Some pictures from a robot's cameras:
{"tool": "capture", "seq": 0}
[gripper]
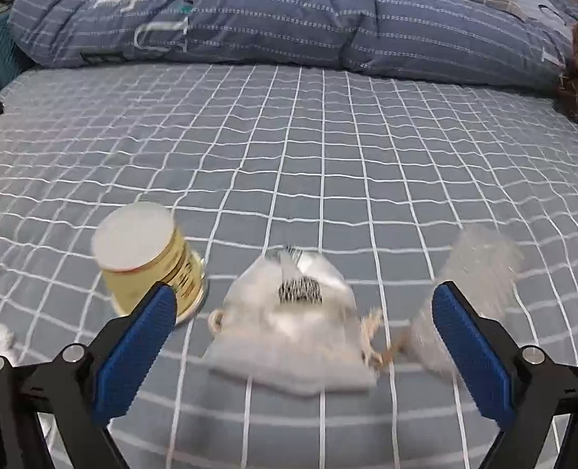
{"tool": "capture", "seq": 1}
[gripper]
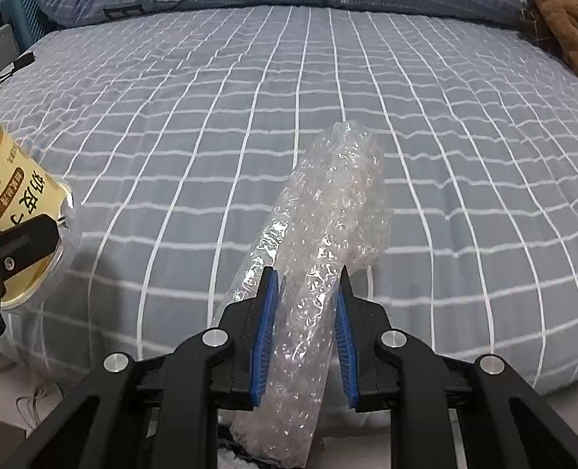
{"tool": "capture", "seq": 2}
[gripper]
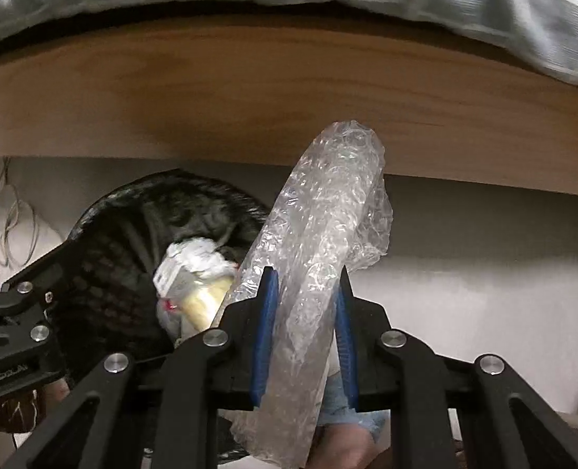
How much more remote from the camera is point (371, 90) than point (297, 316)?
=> 69 mm
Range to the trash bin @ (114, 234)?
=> 322 mm
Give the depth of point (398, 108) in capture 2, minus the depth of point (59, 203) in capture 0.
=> -132 mm
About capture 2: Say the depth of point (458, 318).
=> 496 mm
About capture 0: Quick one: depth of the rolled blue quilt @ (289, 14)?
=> 526 mm
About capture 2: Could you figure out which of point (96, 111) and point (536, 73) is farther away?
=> point (96, 111)
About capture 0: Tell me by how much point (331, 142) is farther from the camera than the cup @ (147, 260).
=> 231 mm
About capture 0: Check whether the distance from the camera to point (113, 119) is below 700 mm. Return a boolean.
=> true
